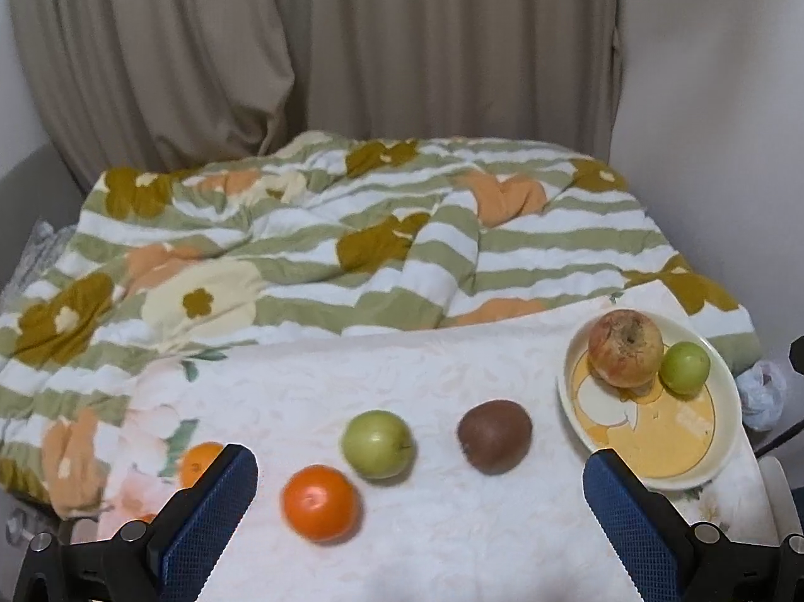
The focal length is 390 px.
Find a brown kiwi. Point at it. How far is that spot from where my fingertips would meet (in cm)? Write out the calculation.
Where the fingertips would meet: at (421, 439), depth ≈ 13.1 cm
Brown kiwi: at (493, 436), depth ≈ 28.4 cm
Ahead = object depth - fingertip depth = 28.4 - 13.1 = 15.3 cm
Right of the fingertips ≈ 5.4 cm
Down from the fingertips ≈ 4.0 cm
Distance = √(ahead² + right² + down²) = √(15.3² + 5.4² + 4.0²) = 16.7 cm
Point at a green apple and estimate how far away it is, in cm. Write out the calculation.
Position in the image: (376, 444)
Edges: (364, 412), (392, 480)
Apparent span = √((392 - 364)² + (480 - 412)²) = 74 px
Physical span ≈ 5.6 cm
Distance from the camera = focal length · physical span / apparent span = 390 · 5.6 / 74 = 29.5 cm
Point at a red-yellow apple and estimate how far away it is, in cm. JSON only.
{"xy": [625, 348], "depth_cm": 30.2}
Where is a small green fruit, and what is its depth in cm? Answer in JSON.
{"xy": [685, 366], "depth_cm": 30.5}
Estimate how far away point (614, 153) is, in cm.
117.3
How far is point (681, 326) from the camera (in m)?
0.349
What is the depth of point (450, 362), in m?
0.375
